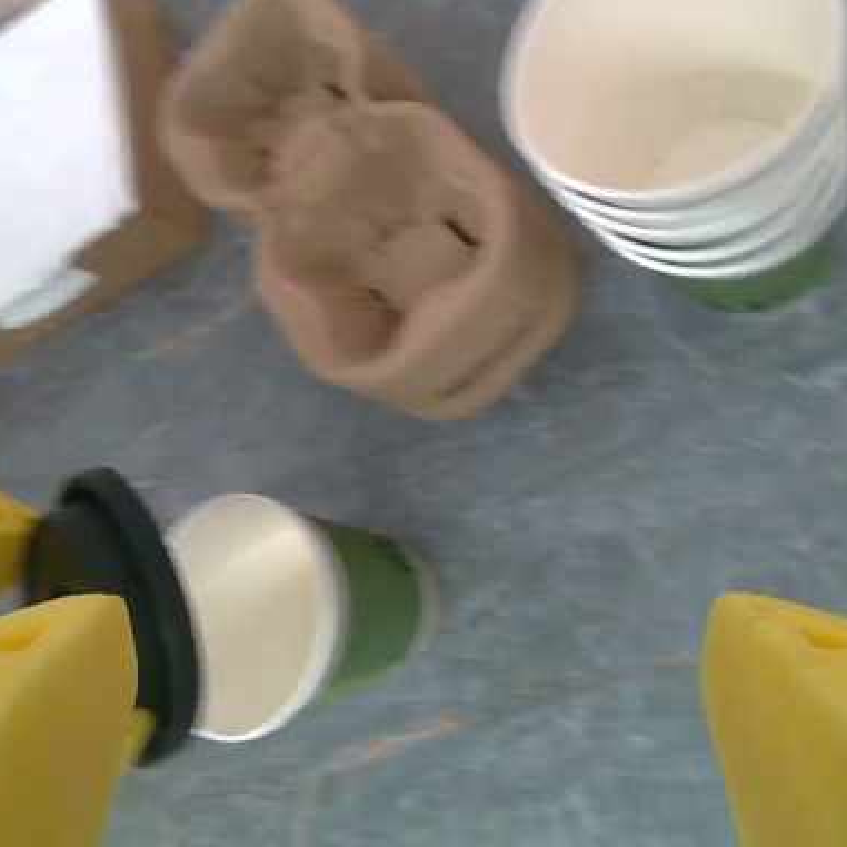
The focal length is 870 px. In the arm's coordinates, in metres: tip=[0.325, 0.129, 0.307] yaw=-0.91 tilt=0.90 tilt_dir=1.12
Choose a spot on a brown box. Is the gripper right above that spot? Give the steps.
Brown box: pixel (150, 214)
Going straight down, the gripper lands at: (784, 608)
Error right in the picture ≈ -0.307 m
Error up in the picture ≈ 0.212 m
Picture right, in the arm's axes = (cos(yaw), sin(yaw)) = (cos(-0.91), sin(-0.91)) = (0.614, -0.790)
Picture up, in the arm's axes = (-sin(yaw), cos(yaw)) = (0.790, 0.614)
Move = error right · picture right + error up · picture up = -0.307 · (0.614, -0.790) + 0.212 · (0.790, 0.614) = (-0.021, 0.373) m
Goal = tip + move = (0.325, 0.129) + (-0.021, 0.373) = (0.304, 0.502) m
Distance to move = √((-0.021)² + 0.373²) = 0.374 m
Lined up (within 0.02 m)? 0.374 ≥ 0.02, so no
